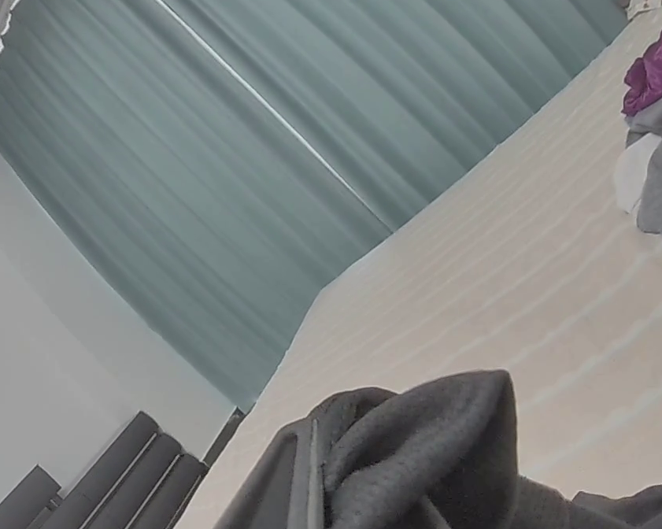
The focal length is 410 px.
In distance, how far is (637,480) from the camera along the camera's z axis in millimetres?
243

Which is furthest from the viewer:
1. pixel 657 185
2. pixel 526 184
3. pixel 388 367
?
pixel 526 184

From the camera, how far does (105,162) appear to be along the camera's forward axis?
2.063 m

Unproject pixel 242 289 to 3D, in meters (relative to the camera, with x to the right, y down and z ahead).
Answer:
(-0.479, 0.138, 2.183)

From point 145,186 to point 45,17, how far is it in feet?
3.937

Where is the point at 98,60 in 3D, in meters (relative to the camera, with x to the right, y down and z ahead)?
(-1.233, -1.054, 1.793)

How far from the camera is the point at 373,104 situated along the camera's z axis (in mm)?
1580

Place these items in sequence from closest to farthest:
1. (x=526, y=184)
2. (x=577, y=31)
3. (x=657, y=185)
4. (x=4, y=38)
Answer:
(x=657, y=185)
(x=526, y=184)
(x=577, y=31)
(x=4, y=38)

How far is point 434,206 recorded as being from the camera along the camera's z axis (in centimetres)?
132.0

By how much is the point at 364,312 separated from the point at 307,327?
379mm

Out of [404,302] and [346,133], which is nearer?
[404,302]

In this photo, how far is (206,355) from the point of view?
8.257 feet

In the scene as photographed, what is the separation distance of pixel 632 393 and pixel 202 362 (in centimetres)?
256.4

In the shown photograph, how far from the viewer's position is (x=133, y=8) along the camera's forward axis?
1620mm

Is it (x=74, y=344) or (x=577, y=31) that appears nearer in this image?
(x=577, y=31)

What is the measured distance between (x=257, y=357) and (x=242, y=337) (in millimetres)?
155

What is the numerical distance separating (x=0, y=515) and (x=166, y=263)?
1563 millimetres

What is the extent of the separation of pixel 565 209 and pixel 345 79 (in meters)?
1.206

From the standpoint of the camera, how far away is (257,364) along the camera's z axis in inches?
95.72

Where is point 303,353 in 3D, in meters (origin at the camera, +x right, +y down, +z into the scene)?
(-0.078, 0.255, 1.167)

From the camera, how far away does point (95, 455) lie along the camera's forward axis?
2.106m

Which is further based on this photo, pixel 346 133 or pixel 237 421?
pixel 237 421

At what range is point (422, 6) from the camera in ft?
4.459
